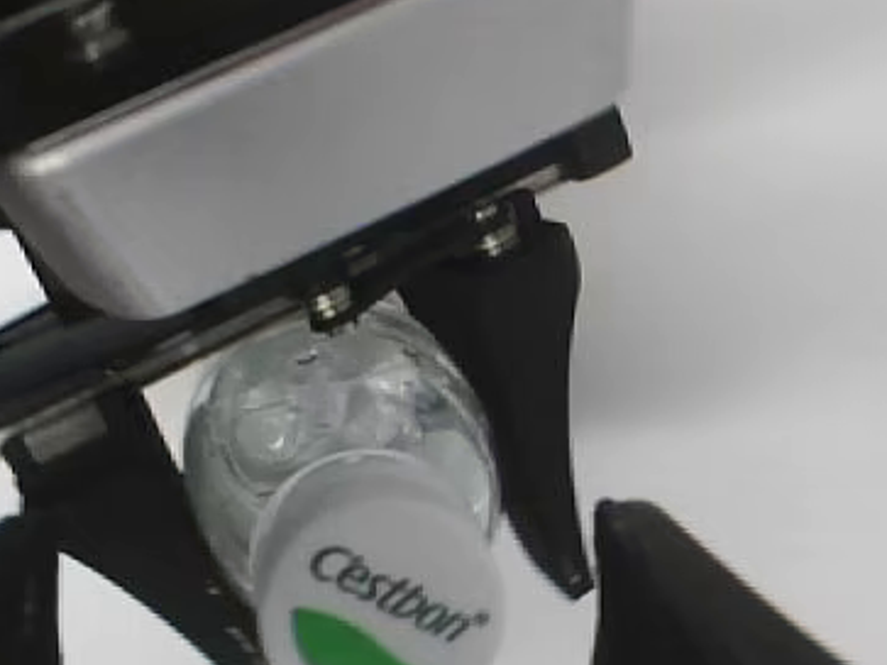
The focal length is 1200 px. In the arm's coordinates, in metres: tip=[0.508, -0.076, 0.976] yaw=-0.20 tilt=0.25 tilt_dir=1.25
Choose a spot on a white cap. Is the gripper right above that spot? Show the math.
White cap: pixel (372, 568)
Going straight down, the gripper lands at: (320, 524)
Gap right in the picture ≈ 0.007 m
Gap up in the picture ≈ -0.006 m
Picture right, in the arm's axes = (cos(yaw), sin(yaw)) = (cos(-0.20), sin(-0.20)) = (0.980, -0.199)
Picture up, in the arm's axes = (-sin(yaw), cos(yaw)) = (0.199, 0.980)
Move = gap right × picture right + gap up × picture up = 0.007 × (0.980, -0.199) + (-0.006) × (0.199, 0.980) = (0.006, -0.007) m
Goal = tip + move = (0.508, -0.076) + (0.006, -0.007) = (0.514, -0.083) m
Distance to move = √(0.006² + (-0.007)²) = 0.009 m
Lined up (within 0.02 m)? 0.009 < 0.02, so yes
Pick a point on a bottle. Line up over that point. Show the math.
Bottle: pixel (389, 641)
Going straight down, the gripper lands at: (320, 524)
Gap right in the picture ≈ 0.009 m
Gap up in the picture ≈ -0.015 m
Picture right, in the arm's axes = (cos(yaw), sin(yaw)) = (cos(-0.20), sin(-0.20)) = (0.980, -0.199)
Picture up, in the arm's axes = (-sin(yaw), cos(yaw)) = (0.199, 0.980)
Move = gap right × picture right + gap up × picture up = 0.009 × (0.980, -0.199) + (-0.015) × (0.199, 0.980) = (0.006, -0.016) m
Goal = tip + move = (0.508, -0.076) + (0.006, -0.016) = (0.514, -0.092) m
Distance to move = √(0.006² + (-0.016)²) = 0.017 m
Already lined up (within 0.02 m)? 0.017 < 0.02, so yes
